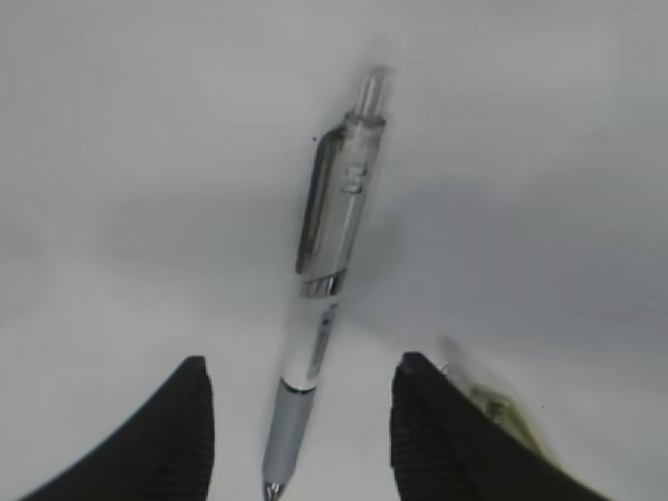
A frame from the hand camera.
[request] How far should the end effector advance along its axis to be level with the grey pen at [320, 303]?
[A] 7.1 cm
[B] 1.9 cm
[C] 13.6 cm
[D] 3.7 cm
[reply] [D] 3.7 cm
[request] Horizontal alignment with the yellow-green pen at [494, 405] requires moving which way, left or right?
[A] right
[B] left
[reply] [A] right
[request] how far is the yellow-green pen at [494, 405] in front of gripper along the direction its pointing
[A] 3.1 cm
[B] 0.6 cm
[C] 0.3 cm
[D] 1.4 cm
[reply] [A] 3.1 cm
